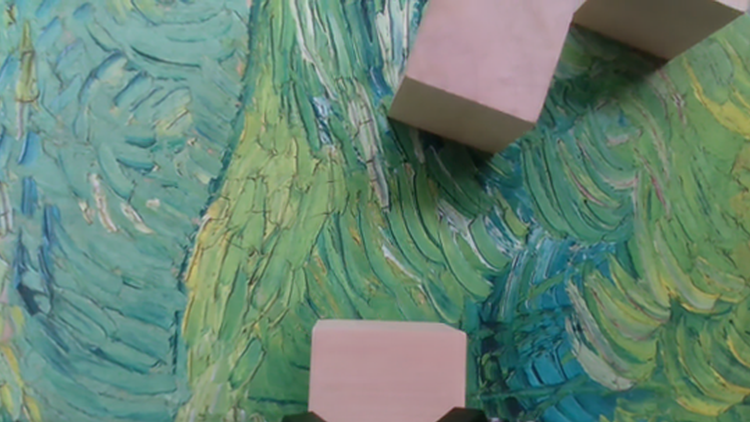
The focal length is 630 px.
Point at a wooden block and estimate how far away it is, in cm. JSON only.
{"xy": [386, 364], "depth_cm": 24.8}
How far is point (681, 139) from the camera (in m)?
0.332
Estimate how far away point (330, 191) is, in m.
0.304
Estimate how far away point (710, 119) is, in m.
0.336
